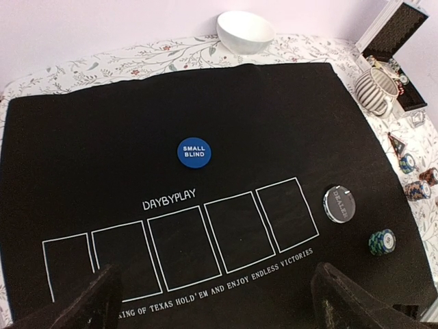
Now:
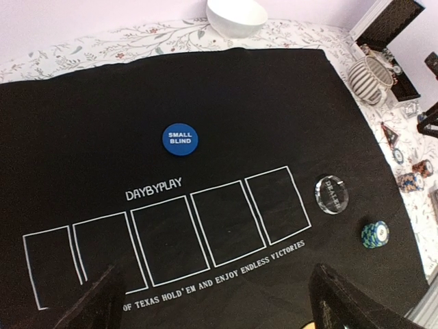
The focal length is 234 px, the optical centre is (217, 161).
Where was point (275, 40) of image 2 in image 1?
[283, 55]
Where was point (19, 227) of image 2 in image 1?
[39, 233]
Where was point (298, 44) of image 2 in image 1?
[305, 58]
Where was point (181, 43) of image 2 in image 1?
[193, 60]
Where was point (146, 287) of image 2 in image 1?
[161, 292]
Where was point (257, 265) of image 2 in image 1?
[267, 272]
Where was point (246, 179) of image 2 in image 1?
[257, 190]
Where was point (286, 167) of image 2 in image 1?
[295, 178]
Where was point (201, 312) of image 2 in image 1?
[213, 316]
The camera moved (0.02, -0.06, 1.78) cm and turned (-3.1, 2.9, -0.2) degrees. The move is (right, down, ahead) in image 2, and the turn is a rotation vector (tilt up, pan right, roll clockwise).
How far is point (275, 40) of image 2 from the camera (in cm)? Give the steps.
Match in image 1: (283, 55)
Lens distortion: too large to triangulate
Depth by eye ≈ 45.8 cm
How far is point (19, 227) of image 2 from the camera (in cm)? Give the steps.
Match in image 1: (39, 233)
Lens distortion: too large to triangulate
Depth by eye ≈ 22.0 cm
